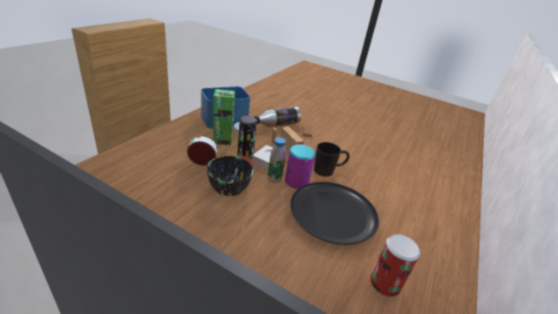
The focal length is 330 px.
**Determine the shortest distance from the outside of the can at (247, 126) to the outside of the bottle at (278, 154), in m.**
0.091

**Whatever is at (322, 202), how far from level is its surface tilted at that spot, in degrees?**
0

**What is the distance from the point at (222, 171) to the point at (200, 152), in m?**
0.085

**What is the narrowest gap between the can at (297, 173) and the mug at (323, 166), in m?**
0.040

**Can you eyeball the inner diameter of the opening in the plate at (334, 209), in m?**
0.226

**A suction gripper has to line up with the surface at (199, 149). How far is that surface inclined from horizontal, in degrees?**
90

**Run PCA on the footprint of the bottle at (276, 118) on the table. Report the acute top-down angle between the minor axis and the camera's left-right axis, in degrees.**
57

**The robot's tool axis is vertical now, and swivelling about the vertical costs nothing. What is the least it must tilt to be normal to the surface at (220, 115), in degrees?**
90

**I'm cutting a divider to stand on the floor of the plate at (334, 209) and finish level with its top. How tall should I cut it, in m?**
0.014

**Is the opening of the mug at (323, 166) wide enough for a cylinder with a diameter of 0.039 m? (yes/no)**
Yes

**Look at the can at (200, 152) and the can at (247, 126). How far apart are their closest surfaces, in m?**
0.068

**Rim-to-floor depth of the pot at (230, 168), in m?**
0.059

